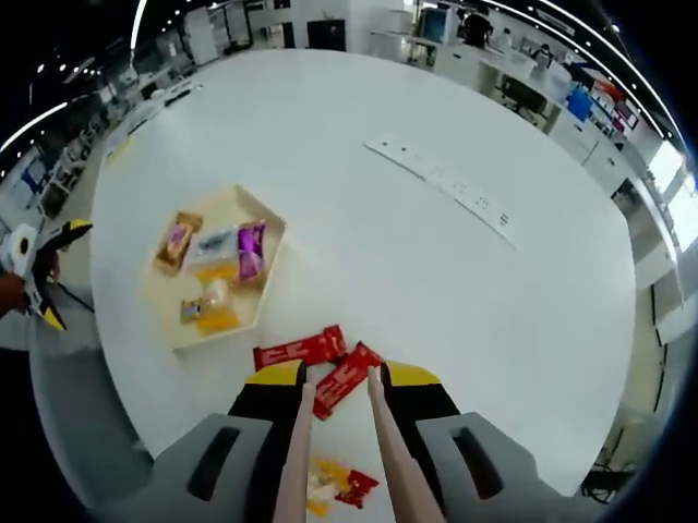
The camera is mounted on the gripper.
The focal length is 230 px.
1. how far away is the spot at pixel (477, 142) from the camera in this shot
roughly 38.2 cm
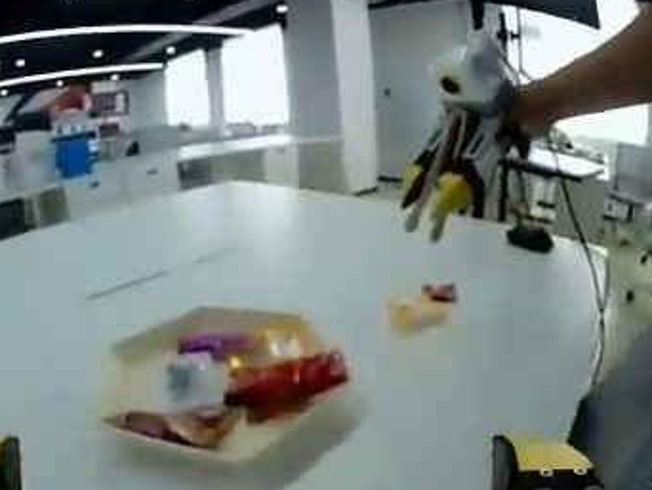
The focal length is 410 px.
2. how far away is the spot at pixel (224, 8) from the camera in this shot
roughly 493.5 cm
